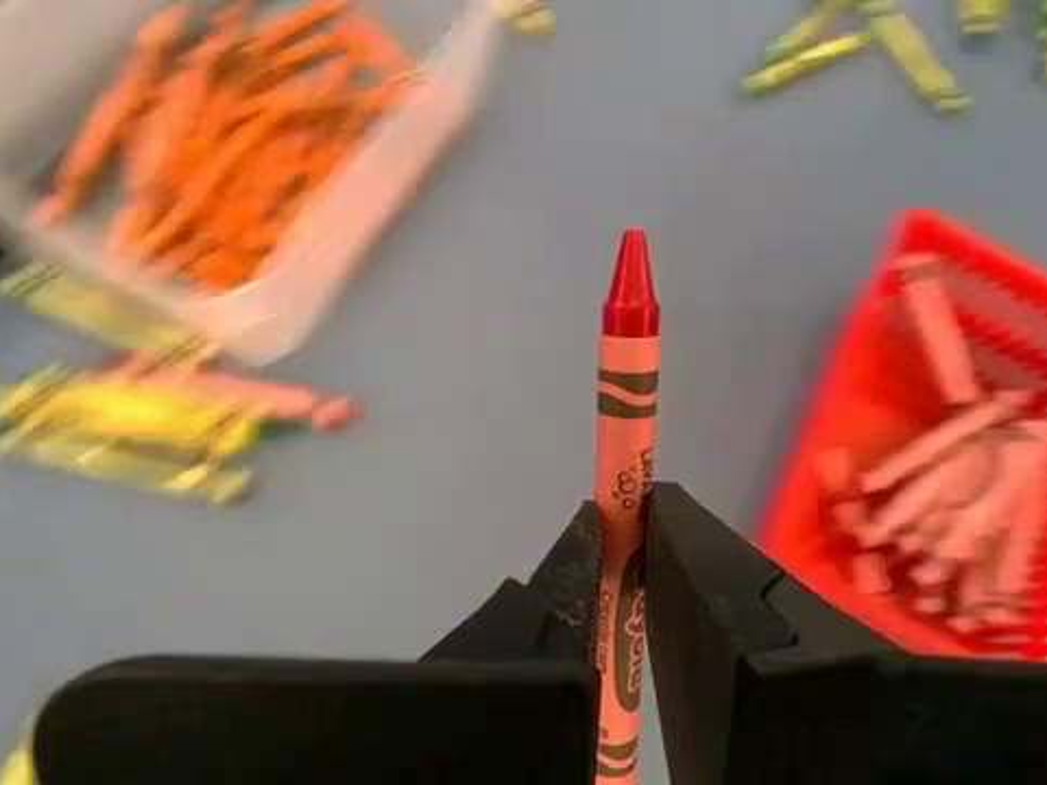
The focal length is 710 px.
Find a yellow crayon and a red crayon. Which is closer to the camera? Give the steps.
Yellow crayon: at (68, 450), depth ≈ 23.8 cm
Red crayon: at (631, 345), depth ≈ 9.1 cm
Comparison: 9.1 < 23.8
Answer: red crayon
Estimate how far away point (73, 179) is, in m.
0.27
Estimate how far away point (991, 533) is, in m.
0.26
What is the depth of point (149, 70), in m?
0.28
